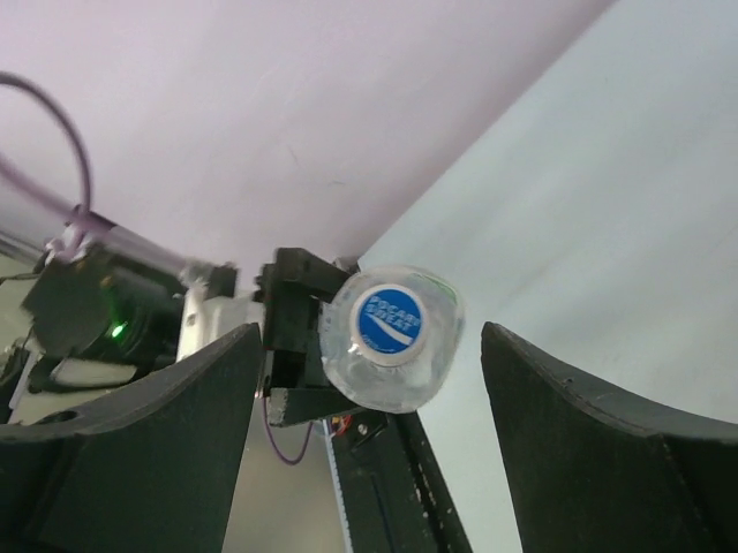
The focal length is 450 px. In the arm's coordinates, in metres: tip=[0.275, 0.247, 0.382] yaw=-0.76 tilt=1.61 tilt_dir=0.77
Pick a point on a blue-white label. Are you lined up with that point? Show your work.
Blue-white label: at (388, 317)
Going straight down, the gripper lands at: (688, 534)
Offset right in the image ≈ -0.014 m
Offset up in the image ≈ 0.028 m
Image right, in the arm's axes = (cos(yaw), sin(yaw)) = (cos(-0.76), sin(-0.76)) = (0.725, -0.689)
Image up, in the arm's axes = (-sin(yaw), cos(yaw)) = (0.689, 0.725)
Move = offset right × image right + offset up × image up = -0.014 × (0.725, -0.689) + 0.028 × (0.689, 0.725) = (0.009, 0.030) m
New position = tip + move = (0.275, 0.247) + (0.009, 0.030) = (0.284, 0.277) m
Distance to move = √(0.009² + 0.030²) = 0.031 m
Lined up (within 0.02 m)? 0.031 ≥ 0.02, so no
